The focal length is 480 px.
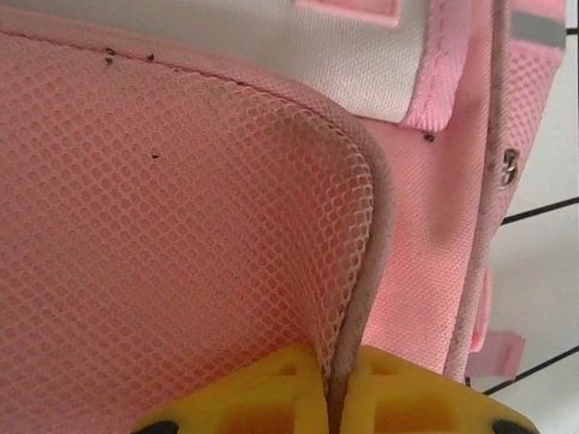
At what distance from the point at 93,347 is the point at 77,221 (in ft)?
0.081

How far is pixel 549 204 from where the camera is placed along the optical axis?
0.898 feet

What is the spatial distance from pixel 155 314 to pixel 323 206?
40mm

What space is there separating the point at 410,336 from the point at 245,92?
0.074m

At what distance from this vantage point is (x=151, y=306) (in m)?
0.097

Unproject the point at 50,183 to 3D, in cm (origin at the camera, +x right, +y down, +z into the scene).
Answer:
(-4.4, -0.6, 9.0)

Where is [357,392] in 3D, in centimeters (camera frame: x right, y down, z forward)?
(1.0, 2.6, 7.2)

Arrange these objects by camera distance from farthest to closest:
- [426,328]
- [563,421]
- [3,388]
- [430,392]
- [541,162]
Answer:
[563,421] → [541,162] → [426,328] → [3,388] → [430,392]

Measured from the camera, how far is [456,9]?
4.53 inches

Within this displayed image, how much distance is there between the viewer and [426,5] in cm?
11.3

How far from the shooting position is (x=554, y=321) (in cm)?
29.2

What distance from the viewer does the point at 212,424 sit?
6.6 centimetres

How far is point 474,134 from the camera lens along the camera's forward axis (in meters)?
0.122

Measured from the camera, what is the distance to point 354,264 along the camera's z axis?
0.271 feet

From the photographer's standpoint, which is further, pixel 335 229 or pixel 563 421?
pixel 563 421

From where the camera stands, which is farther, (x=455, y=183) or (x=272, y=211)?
(x=455, y=183)

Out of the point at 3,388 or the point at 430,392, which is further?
the point at 3,388

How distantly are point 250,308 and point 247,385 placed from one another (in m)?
0.026

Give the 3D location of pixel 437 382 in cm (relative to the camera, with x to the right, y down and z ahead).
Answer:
(2.3, 2.6, 7.4)

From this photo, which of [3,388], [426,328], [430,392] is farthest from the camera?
[426,328]

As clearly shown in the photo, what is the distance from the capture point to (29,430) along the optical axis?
3.70 inches

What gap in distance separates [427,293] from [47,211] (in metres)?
0.089

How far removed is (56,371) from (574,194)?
292 millimetres
